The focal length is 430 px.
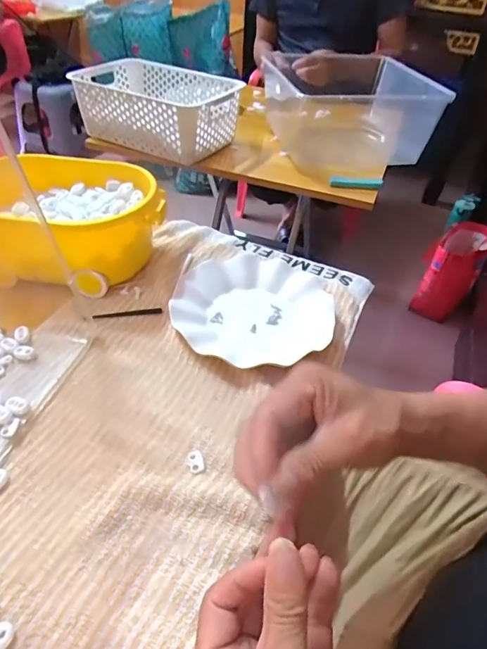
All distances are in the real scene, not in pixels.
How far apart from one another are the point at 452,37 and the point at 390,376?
1.296 m

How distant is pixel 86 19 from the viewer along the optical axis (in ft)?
4.938

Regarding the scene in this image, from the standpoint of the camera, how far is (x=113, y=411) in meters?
0.402

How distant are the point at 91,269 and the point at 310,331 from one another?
259 millimetres

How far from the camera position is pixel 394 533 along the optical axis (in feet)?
1.279

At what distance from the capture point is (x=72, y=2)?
7.015ft

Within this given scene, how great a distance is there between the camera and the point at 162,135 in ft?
2.640

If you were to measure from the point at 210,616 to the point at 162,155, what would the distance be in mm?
788

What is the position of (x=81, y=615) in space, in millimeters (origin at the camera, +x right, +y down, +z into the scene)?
(-107, 193, 284)

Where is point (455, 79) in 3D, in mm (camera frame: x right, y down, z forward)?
(896, -1033, 1811)

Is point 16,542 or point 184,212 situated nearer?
point 16,542

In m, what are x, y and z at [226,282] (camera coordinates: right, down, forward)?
(-0.022, -0.053, 0.541)

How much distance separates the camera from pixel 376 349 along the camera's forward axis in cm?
150.8

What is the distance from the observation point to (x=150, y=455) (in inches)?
14.59

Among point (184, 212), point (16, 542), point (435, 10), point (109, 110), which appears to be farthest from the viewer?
point (184, 212)

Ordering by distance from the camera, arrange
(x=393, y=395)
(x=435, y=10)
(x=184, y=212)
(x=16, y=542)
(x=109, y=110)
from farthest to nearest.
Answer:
(x=184, y=212) → (x=435, y=10) → (x=109, y=110) → (x=16, y=542) → (x=393, y=395)

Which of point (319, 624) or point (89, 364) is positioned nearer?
point (319, 624)

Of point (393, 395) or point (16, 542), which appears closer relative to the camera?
point (393, 395)

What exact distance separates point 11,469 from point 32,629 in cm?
12.4

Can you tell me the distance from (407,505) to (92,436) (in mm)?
293

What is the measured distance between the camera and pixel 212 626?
0.758 ft

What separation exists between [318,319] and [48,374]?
28.7 centimetres

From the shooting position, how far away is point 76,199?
0.554 meters
